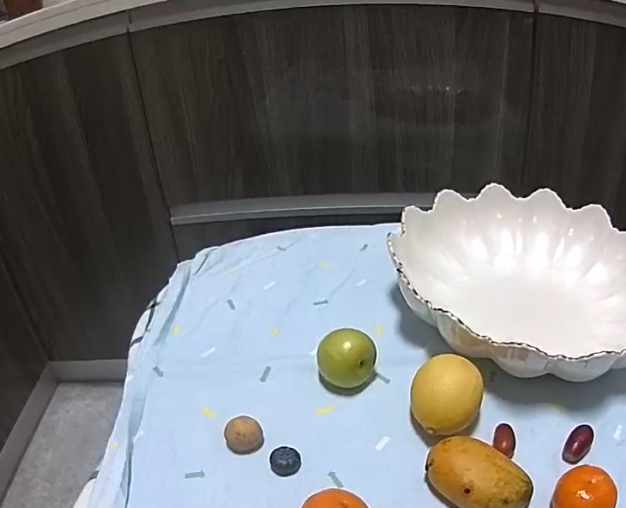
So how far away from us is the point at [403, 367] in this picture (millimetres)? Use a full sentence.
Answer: The distance from the camera to the point at [403, 367] is 440 millimetres.
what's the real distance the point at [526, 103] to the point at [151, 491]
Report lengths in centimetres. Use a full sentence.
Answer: A straight line from the point at [526, 103] to the point at [151, 491] would be 72.9 centimetres long.
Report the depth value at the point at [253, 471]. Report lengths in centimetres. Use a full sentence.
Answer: Looking through the camera, the point at [253, 471] is about 35.3 centimetres away.
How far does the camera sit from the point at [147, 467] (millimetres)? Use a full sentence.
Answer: The camera is separated from the point at [147, 467] by 358 millimetres.
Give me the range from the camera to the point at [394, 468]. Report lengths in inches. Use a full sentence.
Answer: In camera coordinates, the point at [394, 468] has a depth of 13.8 inches.
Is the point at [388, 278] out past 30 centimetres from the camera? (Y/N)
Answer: Y.
